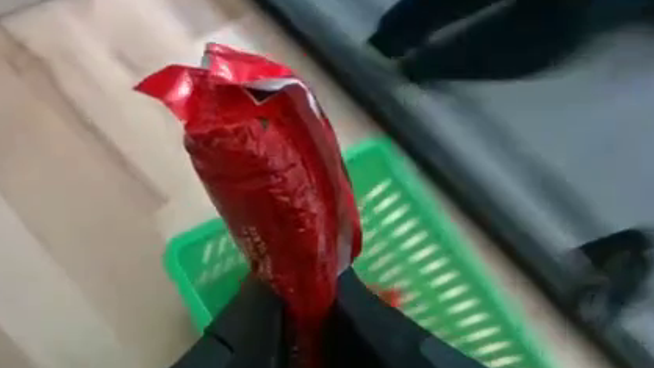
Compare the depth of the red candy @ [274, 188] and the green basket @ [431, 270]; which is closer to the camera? the red candy
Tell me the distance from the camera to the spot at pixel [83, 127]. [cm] approx. 24 cm
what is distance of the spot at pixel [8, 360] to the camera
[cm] approx. 18 cm
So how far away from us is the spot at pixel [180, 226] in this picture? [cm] approx. 24 cm
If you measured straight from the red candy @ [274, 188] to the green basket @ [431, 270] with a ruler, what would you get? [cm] approx. 17 cm
